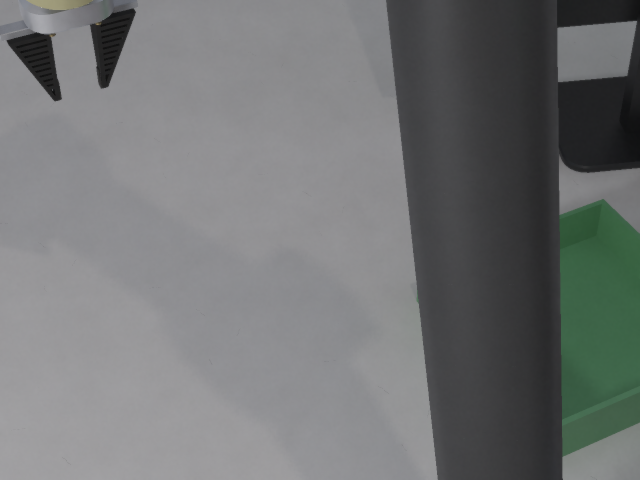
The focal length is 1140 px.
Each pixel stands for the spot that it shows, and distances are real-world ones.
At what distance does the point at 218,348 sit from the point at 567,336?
0.342 meters

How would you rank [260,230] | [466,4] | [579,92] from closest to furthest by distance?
[466,4] → [260,230] → [579,92]

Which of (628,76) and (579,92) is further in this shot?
(579,92)

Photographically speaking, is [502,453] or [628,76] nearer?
[502,453]

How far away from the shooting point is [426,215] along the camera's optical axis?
54.3 centimetres

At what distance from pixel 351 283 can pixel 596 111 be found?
15.95 inches

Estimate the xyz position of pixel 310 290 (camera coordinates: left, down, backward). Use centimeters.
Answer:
(1.0, 5.2, -117.3)

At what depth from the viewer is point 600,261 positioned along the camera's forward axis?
1.185 metres

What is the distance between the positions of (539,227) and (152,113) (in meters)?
0.935

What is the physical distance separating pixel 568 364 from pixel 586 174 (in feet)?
0.964

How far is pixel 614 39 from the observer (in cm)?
149.6

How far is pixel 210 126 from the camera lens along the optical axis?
1386 millimetres

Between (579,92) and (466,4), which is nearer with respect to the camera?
(466,4)

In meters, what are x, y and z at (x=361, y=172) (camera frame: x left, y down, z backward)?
(-0.048, -0.078, -1.311)

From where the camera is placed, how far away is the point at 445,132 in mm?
504

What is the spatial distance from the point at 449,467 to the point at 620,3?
29.64 inches

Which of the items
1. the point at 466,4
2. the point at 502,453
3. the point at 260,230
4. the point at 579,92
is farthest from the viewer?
the point at 579,92

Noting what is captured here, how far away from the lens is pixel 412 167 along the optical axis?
536 mm

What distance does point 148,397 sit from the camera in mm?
1075

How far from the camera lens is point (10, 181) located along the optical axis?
1.321 metres

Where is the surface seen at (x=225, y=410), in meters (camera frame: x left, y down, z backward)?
(0.088, 0.159, -1.061)

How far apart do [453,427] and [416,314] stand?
20.48 inches

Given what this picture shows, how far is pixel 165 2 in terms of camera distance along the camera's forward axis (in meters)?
1.604
